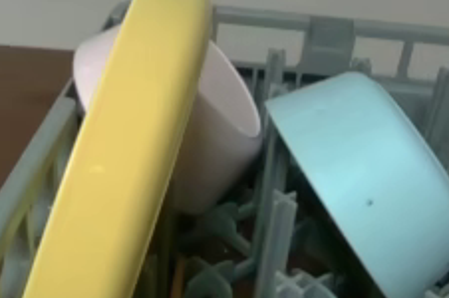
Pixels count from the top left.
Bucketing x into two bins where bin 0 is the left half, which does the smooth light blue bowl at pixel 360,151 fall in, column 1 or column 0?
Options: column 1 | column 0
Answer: column 1
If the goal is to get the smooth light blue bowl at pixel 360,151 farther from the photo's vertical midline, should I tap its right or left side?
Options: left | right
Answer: left
